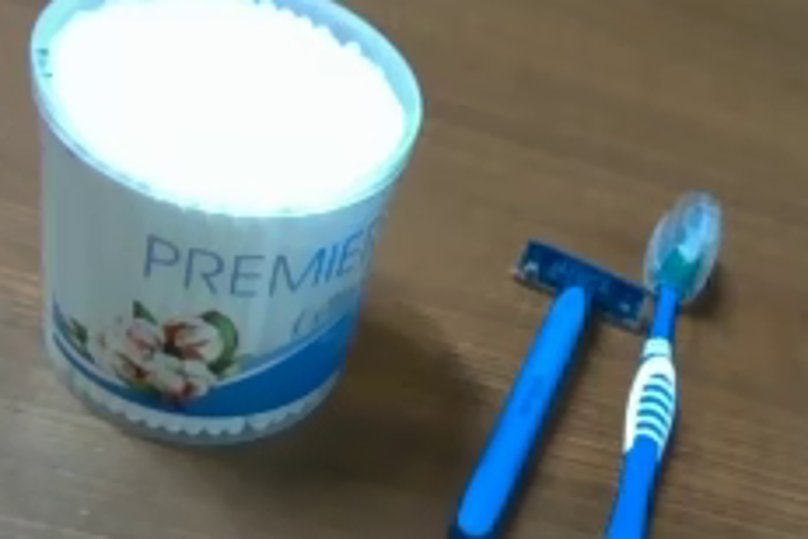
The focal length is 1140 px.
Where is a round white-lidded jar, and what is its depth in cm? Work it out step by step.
Pixel: (225, 197)
Opposite edges: (43, 204), (386, 204)
Span in the image = 386 − 43 = 343 px
Real span ≈ 6.9 cm
Distance = focal length × real span / span in the image = 1140 × 6.9 / 343 = 22.9 cm
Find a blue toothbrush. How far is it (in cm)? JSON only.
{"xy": [634, 530], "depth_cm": 28.6}
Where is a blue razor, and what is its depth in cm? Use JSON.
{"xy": [526, 390], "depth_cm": 30.4}
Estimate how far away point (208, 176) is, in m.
0.223
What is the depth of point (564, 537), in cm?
29.1
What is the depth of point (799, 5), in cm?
56.3
